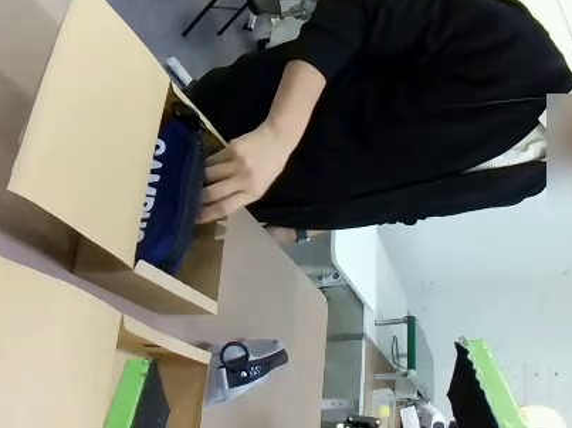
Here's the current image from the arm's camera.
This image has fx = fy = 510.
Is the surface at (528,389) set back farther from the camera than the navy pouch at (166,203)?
yes

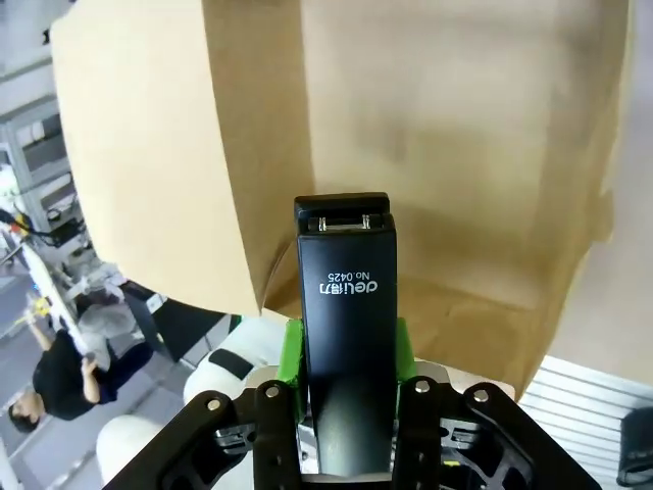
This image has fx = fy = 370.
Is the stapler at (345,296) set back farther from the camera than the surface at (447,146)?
no

